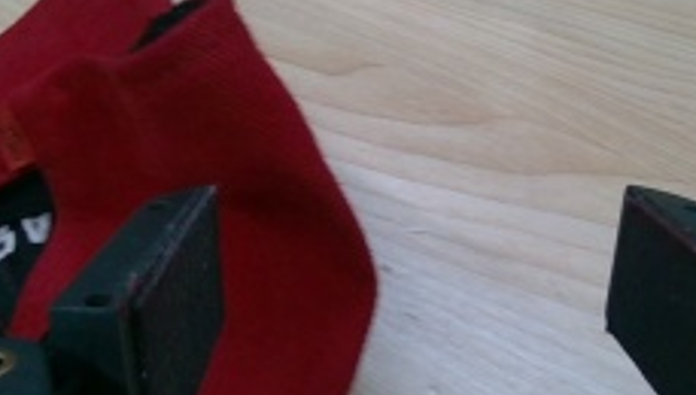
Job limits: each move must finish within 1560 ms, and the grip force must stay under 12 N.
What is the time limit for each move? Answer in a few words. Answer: 1560 ms
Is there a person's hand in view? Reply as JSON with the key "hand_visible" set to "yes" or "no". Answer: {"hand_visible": "no"}
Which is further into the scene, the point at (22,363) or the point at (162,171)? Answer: point at (162,171)
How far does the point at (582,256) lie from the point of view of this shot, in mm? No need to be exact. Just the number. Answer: 182
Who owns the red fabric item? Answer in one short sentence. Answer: The photo can't tell me who owns it.
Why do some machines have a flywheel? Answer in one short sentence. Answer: A flywheel stores rotational energy and helps keep the machine's speed steady.
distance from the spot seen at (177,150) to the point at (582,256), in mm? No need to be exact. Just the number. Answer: 112
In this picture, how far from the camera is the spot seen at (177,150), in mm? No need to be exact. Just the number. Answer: 167
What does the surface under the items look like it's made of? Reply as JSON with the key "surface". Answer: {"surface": "light wood"}
